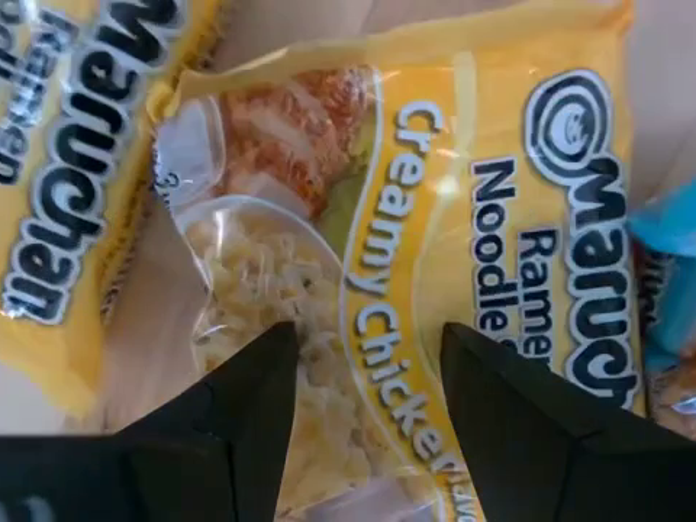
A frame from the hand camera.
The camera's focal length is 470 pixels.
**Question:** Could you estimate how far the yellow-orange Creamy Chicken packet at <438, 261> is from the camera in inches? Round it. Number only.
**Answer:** 4

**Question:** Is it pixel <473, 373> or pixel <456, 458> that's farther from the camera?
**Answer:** pixel <456, 458>

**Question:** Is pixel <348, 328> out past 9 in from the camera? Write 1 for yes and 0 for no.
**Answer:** 0

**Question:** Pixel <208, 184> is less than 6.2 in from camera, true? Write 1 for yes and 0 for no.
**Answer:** 1

